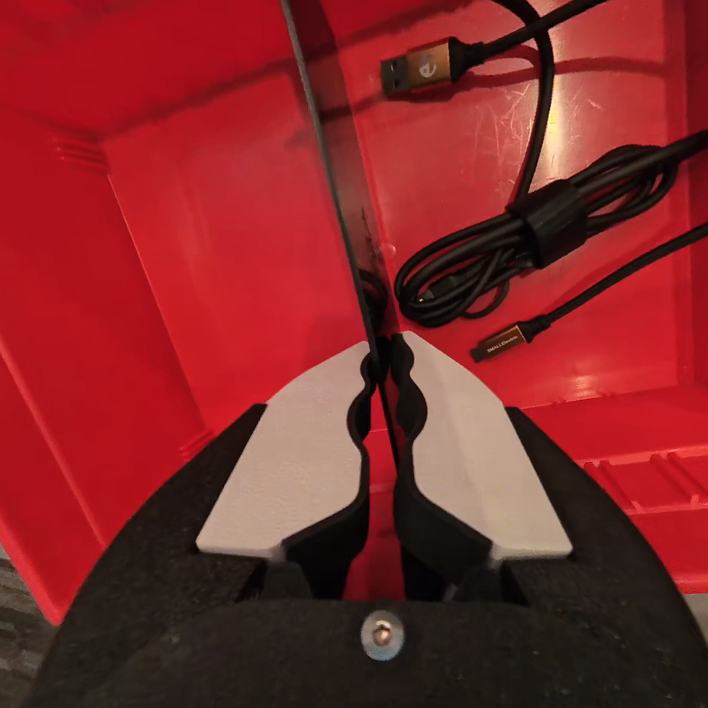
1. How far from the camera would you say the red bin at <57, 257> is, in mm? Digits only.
176
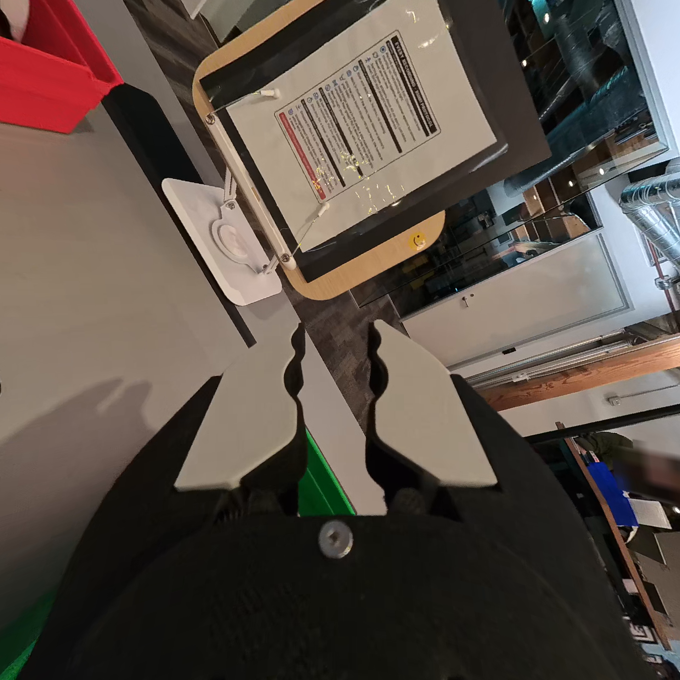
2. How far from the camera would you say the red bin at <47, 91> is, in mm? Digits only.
280
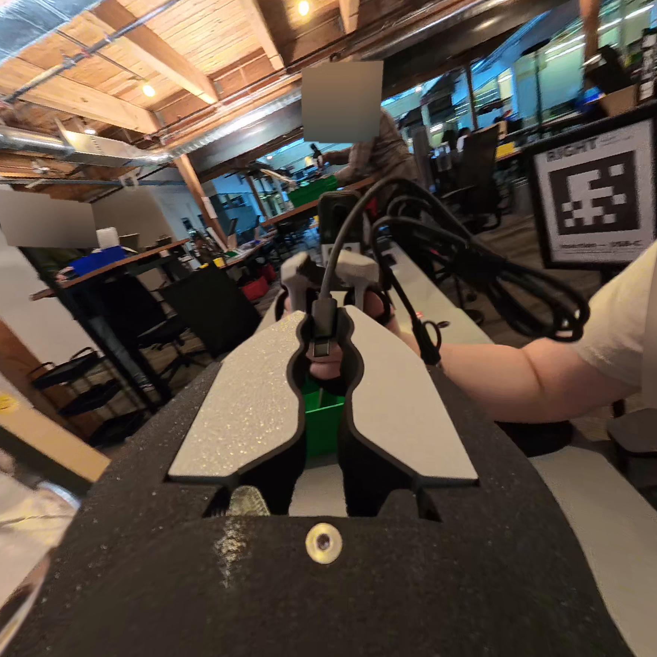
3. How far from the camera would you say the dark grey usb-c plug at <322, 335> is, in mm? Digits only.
134
